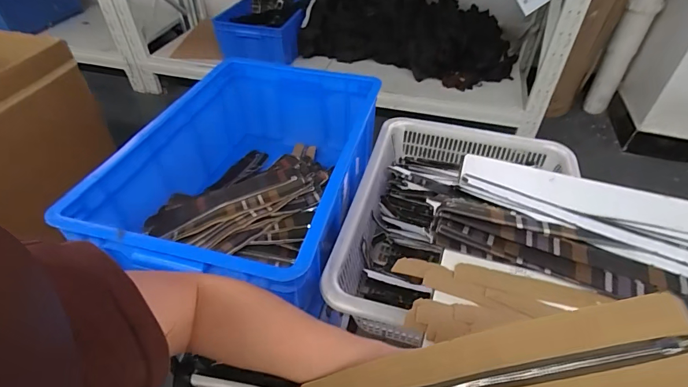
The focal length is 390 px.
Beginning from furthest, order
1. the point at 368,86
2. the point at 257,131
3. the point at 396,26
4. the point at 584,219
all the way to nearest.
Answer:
the point at 396,26 > the point at 257,131 > the point at 368,86 > the point at 584,219

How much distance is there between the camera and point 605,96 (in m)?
2.001

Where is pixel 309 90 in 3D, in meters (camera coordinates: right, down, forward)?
(-0.077, -0.226, 0.843)

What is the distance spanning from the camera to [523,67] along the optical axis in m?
2.089

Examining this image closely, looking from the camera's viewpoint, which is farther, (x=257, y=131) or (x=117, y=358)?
(x=257, y=131)

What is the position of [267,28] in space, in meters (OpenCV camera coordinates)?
(-0.350, -0.754, 1.760)

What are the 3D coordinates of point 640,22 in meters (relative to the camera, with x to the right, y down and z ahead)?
(1.347, -0.779, 1.750)

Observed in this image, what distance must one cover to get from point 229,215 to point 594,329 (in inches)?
19.08

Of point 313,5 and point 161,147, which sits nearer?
point 161,147

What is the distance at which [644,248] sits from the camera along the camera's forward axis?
1.251 ft

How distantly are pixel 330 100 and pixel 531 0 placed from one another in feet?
3.261

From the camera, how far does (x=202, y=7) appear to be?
227.4 centimetres

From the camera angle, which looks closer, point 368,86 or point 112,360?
point 112,360

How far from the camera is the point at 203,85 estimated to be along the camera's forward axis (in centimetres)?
76.5

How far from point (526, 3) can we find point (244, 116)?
1.108 metres

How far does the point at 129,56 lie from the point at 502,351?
2289 mm

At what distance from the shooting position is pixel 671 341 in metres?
0.214

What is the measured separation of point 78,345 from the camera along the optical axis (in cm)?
19.0

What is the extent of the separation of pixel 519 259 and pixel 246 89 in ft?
2.289

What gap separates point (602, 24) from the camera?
69.80 inches

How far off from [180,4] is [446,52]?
159.4cm

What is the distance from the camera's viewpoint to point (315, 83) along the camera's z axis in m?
0.824

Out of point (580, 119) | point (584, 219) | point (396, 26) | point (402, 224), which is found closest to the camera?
point (584, 219)
